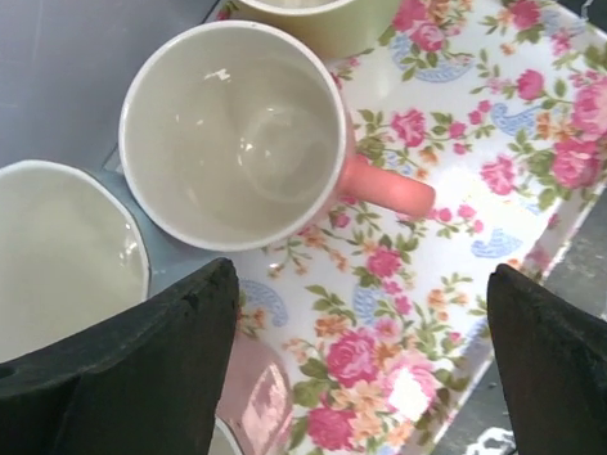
Judging from the image, how far is the floral tray near (554, 138) from the point at (145, 158)?
A: 133 mm B: 200 mm C: 89 mm D: 59 mm
B: 200 mm

Work out how far the point at (208, 267) is from the point at (392, 64).
A: 77 mm B: 300 mm C: 191 mm D: 121 mm
C: 191 mm

I want to know how far the floral tray near (554, 138) is from the camera.
A: 57 mm B: 26 mm C: 125 mm D: 276 mm
D: 276 mm

Tell me whether the point at (208, 267) is closer to the camera than the point at (392, 64).
A: Yes B: No
A: Yes

Would you say the point at (459, 262) sits under 200 mm away from the camera?
A: No B: Yes
A: No

Work out whether the point at (399, 112) or the point at (145, 158) is the more distant one.
A: the point at (145, 158) B: the point at (399, 112)
B: the point at (399, 112)

